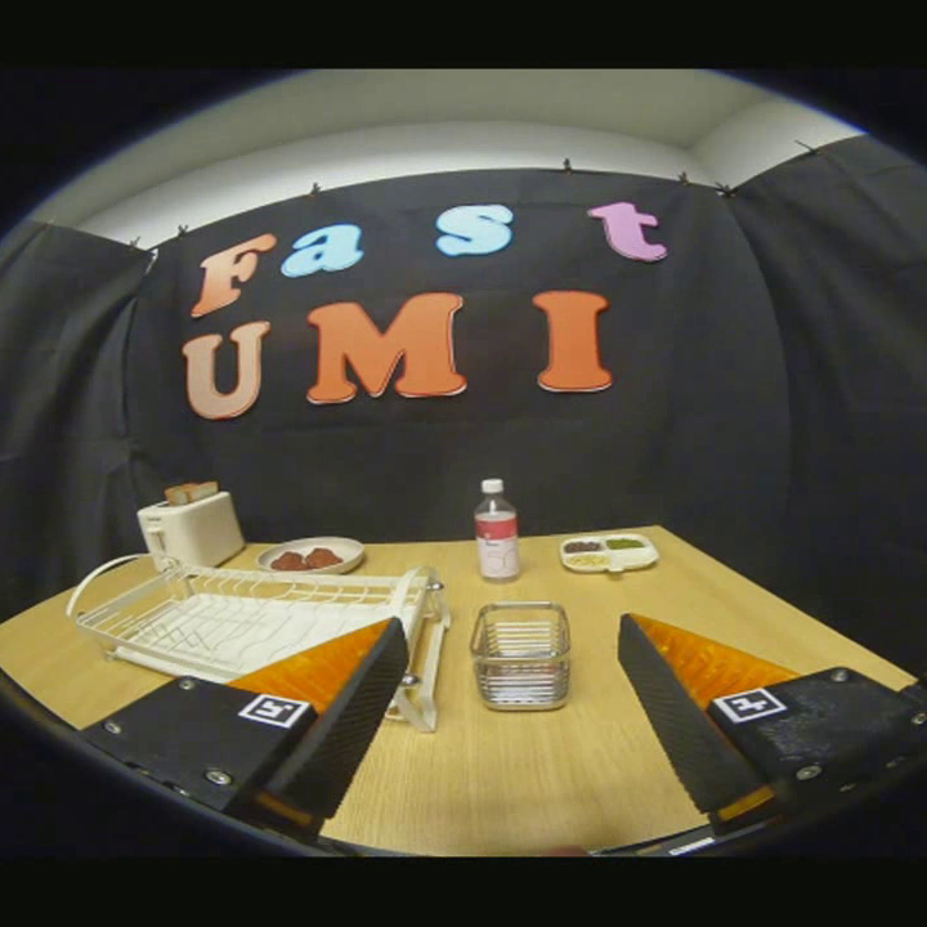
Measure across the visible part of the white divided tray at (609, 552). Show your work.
True size ≈ 16.1 cm
Edges: (560, 554), (658, 554)
Size in pixels = 658 − 560 = 98 px
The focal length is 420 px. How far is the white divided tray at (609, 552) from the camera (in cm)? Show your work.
Distance from the camera = focal length × true size ÷ size in pixels = 420 × 16.1 ÷ 98 = 69.0 cm
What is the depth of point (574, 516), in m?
0.866
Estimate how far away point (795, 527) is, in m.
0.818
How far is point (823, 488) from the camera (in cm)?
73.7
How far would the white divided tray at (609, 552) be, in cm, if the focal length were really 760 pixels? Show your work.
Distance from the camera = focal length × true size ÷ size in pixels = 760 × 16.1 ÷ 98 = 124.9 cm
